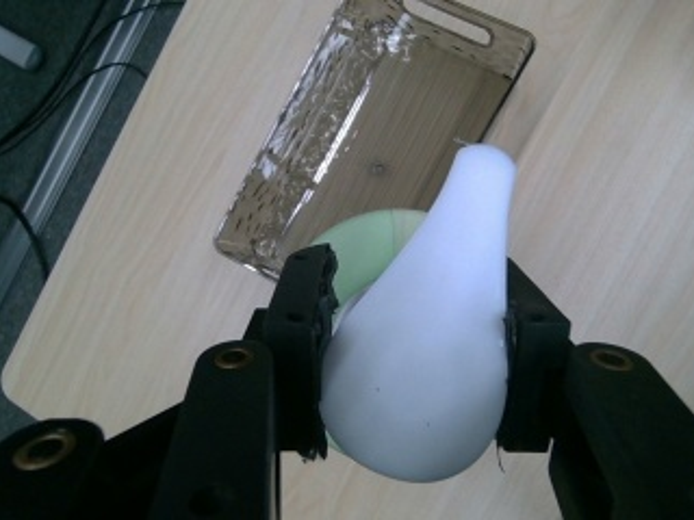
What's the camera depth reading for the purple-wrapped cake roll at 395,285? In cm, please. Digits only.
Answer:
Not found.
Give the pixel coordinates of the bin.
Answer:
371,131
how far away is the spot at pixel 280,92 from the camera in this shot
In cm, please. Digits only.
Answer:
46.4
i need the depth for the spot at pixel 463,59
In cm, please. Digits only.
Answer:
43.3
